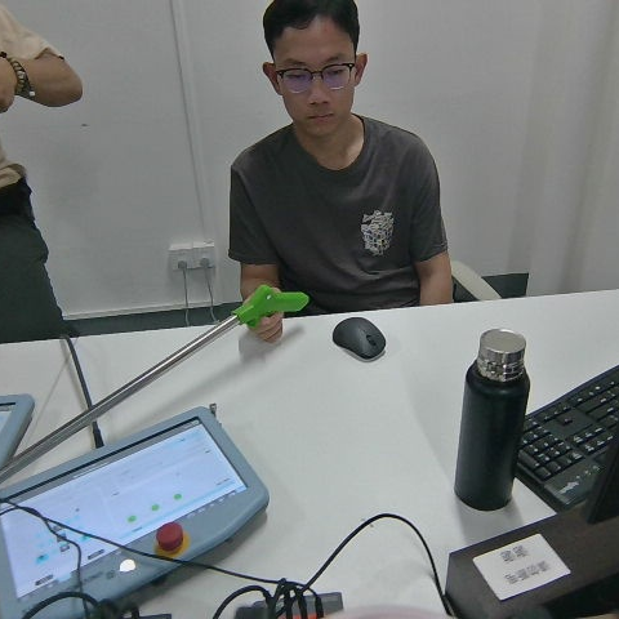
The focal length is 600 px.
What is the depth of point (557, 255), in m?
2.235
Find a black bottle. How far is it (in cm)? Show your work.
Location: (497, 383)
Edges: (462, 415), (522, 423)
Size in the image = sqrt((522 - 462)^2 + (423 - 415)^2) = 61 px
Actual size ≈ 6.6 cm
Distance = focal length * actual size / size in the image = 600 * 6.6 / 61 = 64.9 cm
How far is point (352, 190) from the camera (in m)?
1.265
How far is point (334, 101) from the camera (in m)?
1.116
